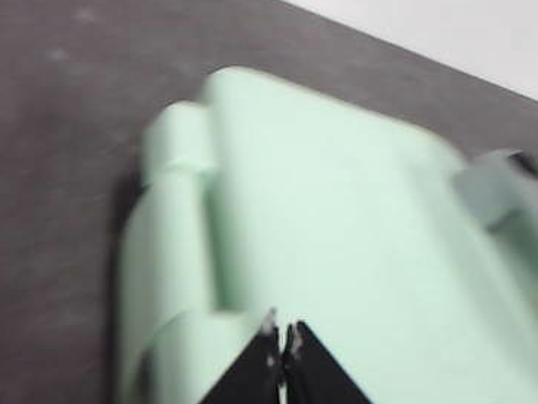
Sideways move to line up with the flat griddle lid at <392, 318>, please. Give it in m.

0.039 m to the right

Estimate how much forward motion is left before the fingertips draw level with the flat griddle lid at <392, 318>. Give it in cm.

11.3 cm

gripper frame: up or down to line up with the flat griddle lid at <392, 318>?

down

